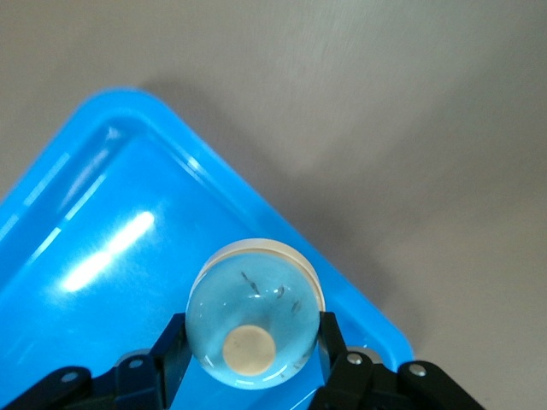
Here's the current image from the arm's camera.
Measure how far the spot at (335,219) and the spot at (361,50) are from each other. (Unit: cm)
Around 10.5 cm, point to point.

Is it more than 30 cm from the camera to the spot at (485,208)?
no

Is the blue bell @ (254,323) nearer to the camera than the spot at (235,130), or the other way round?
The closer one is the blue bell @ (254,323).

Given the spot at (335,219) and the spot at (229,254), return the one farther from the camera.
I'd go with the spot at (335,219).

